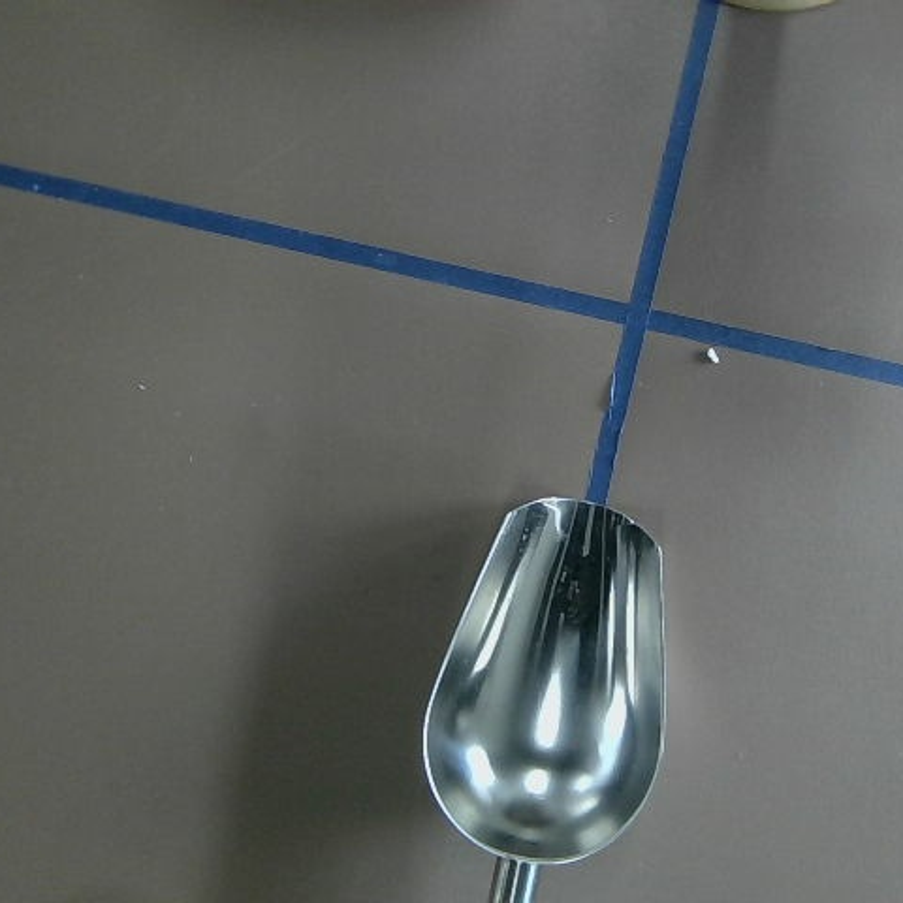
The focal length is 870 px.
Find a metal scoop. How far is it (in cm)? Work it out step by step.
Pixel: (544, 719)
Edge pixels: (543, 501), (543, 862)
Apparent size = 862 - 501 = 361 px
True size ≈ 14.8 cm
Distance = focal length · true size / apparent size = 870 · 14.8 / 361 = 35.7 cm
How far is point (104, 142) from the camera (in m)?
0.409
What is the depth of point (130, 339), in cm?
40.3
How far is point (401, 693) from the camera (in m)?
0.394
